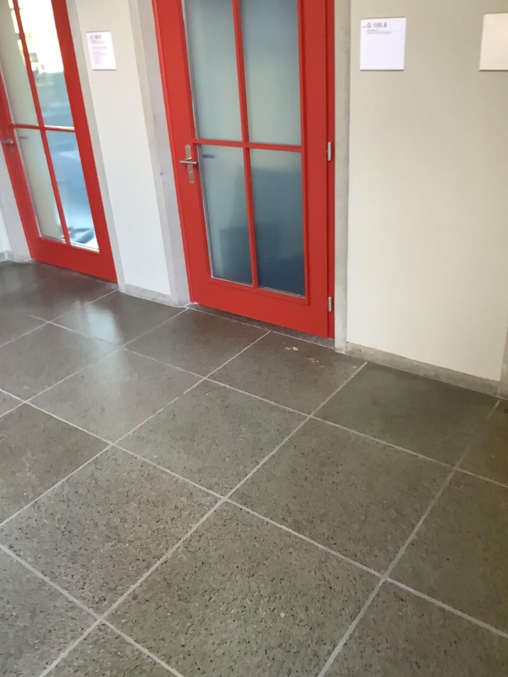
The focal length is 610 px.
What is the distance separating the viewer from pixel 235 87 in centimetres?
440

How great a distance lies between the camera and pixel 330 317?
3580mm

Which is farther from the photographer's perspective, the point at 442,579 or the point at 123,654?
the point at 442,579

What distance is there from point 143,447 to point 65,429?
1.46 feet

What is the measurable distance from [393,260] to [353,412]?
803 millimetres

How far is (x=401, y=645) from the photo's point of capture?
76.2 inches

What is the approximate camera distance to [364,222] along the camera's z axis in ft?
10.3

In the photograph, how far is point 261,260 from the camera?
12.5 feet

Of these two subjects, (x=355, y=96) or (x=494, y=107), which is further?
(x=355, y=96)

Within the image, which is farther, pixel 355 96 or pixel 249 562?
pixel 355 96

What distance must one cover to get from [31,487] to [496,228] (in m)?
2.36

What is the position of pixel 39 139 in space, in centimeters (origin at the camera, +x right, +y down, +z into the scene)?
(-157, -145, 450)

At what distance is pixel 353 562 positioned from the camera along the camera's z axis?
7.33ft

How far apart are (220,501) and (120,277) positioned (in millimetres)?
2431

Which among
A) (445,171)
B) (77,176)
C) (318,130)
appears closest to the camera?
(445,171)

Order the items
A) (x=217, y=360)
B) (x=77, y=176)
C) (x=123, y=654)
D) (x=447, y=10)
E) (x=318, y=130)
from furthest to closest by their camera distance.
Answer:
(x=77, y=176), (x=217, y=360), (x=318, y=130), (x=447, y=10), (x=123, y=654)

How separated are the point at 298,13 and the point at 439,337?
1734mm

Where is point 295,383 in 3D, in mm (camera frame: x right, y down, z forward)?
(224, 244, 3295)

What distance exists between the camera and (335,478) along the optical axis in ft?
8.62

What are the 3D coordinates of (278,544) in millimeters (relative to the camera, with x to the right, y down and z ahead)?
(93, 783, 2329)

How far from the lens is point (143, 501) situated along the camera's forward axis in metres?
2.58

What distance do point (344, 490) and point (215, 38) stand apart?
11.0ft

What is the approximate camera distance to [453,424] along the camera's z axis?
9.51 ft
